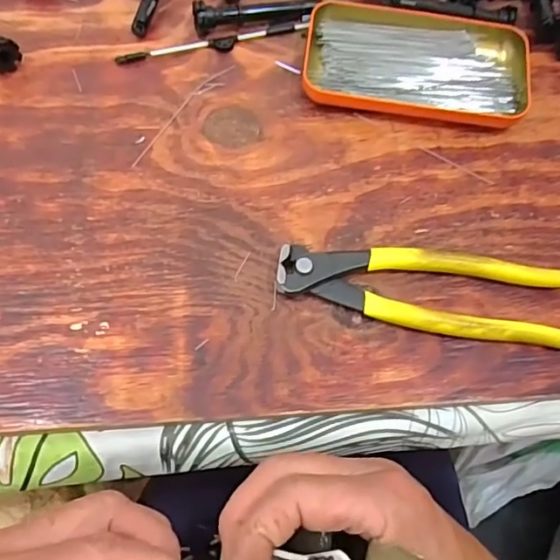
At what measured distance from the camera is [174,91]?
363 mm

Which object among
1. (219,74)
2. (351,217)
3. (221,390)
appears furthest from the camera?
(219,74)

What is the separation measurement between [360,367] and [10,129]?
25.7 cm

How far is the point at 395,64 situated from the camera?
14.64 inches

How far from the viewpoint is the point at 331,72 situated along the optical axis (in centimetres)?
36.6

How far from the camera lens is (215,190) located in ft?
1.10

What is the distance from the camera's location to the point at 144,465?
30.1 centimetres

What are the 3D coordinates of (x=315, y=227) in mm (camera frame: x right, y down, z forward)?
(21, -31, 331)

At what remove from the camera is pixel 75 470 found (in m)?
0.30

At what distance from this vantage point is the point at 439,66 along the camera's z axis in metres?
0.37

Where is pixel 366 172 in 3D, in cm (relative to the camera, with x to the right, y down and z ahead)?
(5.4, -6.7, 34.6)

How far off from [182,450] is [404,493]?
123 millimetres

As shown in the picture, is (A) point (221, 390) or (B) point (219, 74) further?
(B) point (219, 74)

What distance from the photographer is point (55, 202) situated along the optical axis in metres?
0.33

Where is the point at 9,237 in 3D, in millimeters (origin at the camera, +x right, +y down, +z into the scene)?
(-153, -24, 319)

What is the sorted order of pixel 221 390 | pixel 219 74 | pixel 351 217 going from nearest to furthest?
1. pixel 221 390
2. pixel 351 217
3. pixel 219 74

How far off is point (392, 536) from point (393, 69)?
0.936 ft

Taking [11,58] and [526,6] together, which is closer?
[11,58]

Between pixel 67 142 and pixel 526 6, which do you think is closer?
pixel 67 142

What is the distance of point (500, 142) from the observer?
14.18 inches

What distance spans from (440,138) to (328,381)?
0.18 m

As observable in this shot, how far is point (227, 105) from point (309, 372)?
18.0 centimetres

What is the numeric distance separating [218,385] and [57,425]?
8.4cm
